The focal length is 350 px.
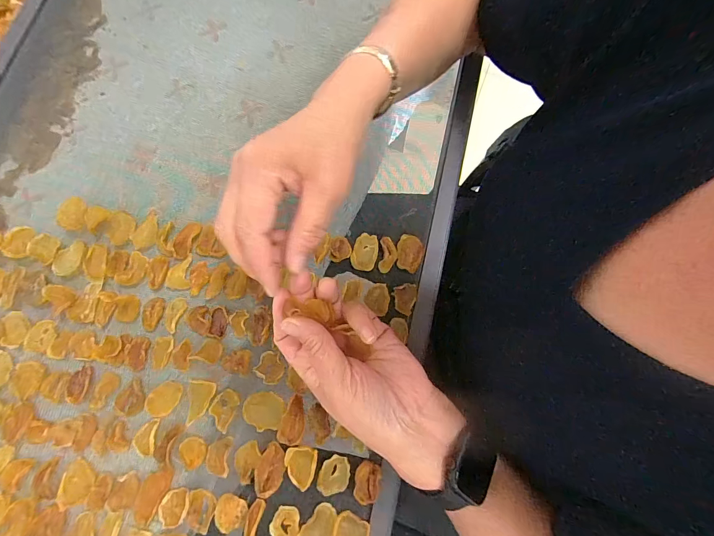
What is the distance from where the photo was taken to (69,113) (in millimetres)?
383

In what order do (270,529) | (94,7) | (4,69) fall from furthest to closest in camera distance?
1. (94,7)
2. (4,69)
3. (270,529)

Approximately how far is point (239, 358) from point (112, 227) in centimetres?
17.9

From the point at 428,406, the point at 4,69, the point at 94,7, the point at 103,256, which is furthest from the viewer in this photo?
the point at 94,7

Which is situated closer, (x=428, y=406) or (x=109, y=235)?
(x=428, y=406)

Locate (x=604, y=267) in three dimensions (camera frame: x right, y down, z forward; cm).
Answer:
(15.1, 0.0, 21.6)

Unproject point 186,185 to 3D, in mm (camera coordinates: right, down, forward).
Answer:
(-174, -84, 359)

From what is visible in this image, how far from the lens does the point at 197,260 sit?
1.105 feet

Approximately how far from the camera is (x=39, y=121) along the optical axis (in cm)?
37.3

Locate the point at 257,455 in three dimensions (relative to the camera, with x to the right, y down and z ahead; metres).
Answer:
(-0.083, 0.156, 0.296)

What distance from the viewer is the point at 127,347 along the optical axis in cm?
31.4

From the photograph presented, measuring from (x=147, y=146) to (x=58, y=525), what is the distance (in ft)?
1.134

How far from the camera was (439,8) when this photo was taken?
0.274 meters

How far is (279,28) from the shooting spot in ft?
1.326

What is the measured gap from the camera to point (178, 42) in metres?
0.405

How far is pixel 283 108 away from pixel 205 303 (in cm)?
22.4

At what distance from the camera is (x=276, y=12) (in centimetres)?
40.8

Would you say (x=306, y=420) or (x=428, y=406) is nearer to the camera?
(x=428, y=406)

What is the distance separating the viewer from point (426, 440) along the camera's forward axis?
9.25 inches

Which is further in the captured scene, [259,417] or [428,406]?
[259,417]

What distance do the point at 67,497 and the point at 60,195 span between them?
0.276m

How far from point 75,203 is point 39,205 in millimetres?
53

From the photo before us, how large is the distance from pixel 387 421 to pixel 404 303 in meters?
0.120
